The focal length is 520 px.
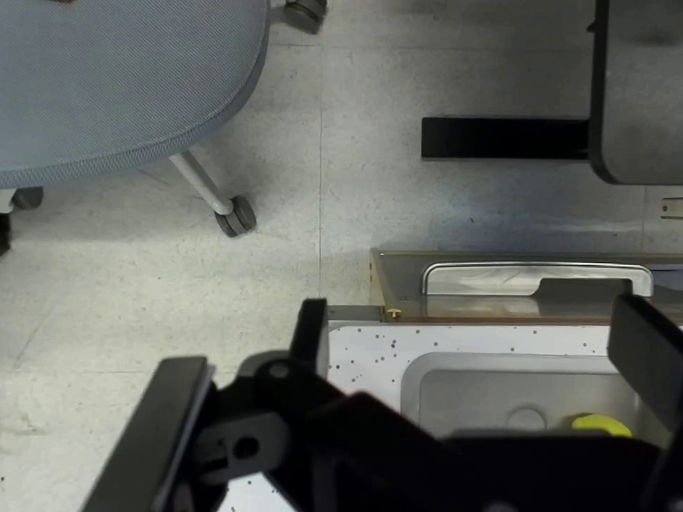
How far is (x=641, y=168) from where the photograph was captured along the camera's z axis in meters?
0.248

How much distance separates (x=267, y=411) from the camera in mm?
110

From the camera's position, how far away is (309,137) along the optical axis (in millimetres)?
942

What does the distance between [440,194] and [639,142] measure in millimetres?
697

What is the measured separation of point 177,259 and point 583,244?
74.9 cm

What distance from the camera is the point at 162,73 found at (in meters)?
0.499

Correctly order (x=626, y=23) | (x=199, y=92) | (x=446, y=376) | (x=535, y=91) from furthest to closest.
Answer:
(x=535, y=91) → (x=199, y=92) → (x=446, y=376) → (x=626, y=23)

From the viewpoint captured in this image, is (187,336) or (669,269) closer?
(669,269)

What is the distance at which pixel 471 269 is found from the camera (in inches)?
20.91

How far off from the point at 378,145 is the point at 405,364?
59.4cm

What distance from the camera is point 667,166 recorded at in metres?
0.247

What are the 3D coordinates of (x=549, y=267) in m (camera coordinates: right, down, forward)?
(0.215, 0.012, 0.525)

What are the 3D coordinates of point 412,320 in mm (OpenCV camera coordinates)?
(58, 53, 423)

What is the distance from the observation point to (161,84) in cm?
50.1

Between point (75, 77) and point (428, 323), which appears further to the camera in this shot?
point (75, 77)

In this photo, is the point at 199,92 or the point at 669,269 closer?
the point at 199,92

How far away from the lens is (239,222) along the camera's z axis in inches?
36.65

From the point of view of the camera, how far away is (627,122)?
0.246 metres

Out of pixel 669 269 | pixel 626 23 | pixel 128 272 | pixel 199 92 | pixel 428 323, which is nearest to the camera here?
pixel 626 23

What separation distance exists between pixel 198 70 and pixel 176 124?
5.7 centimetres

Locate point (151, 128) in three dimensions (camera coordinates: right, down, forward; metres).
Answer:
(-0.179, -0.121, 0.510)

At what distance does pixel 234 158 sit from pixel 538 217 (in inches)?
22.20

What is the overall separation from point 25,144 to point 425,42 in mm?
652
